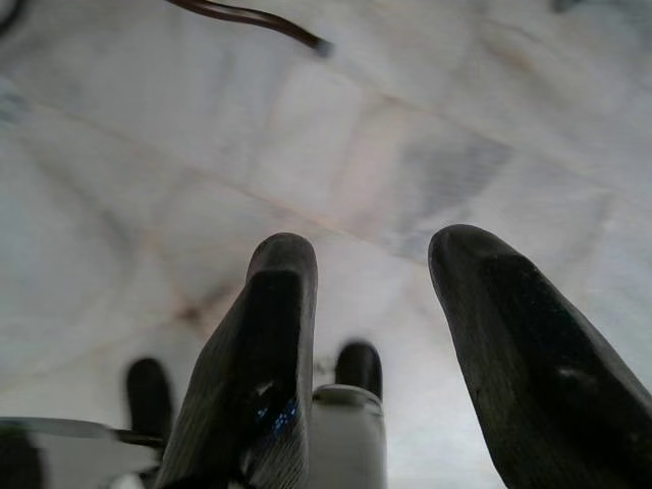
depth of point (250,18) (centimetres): 67
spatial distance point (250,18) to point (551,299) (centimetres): 73
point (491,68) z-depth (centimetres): 77
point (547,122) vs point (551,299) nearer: point (551,299)
